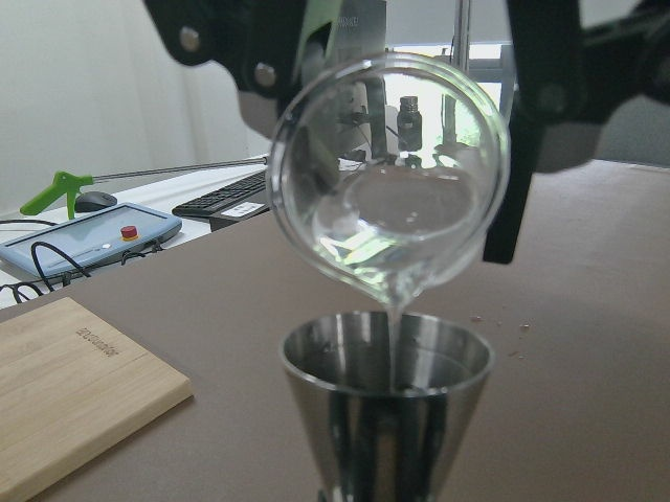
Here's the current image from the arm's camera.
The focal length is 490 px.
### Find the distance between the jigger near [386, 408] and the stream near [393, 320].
3.8 cm

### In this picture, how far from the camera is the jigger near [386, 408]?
8.8 cm

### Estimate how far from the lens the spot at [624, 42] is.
8.5 cm

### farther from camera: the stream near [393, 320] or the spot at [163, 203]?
the spot at [163, 203]

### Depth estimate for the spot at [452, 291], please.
56.0 cm

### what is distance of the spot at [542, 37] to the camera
8.4 cm

